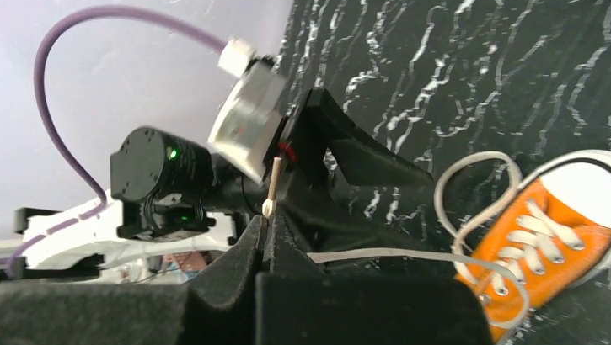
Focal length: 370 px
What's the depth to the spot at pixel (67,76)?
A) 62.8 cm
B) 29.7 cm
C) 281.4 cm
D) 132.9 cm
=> A)
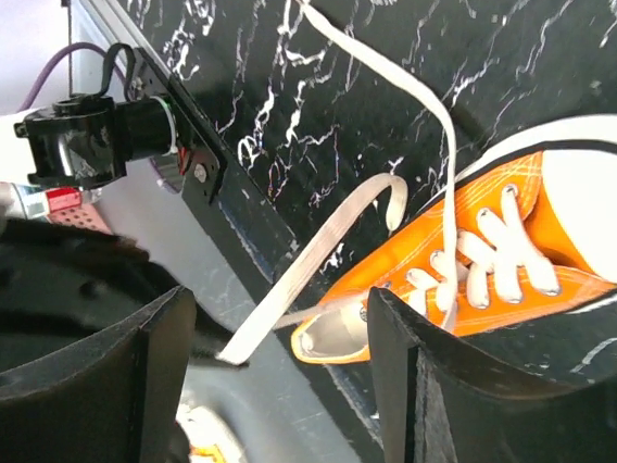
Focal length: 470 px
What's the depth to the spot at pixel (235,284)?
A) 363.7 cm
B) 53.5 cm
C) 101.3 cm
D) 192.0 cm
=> B)
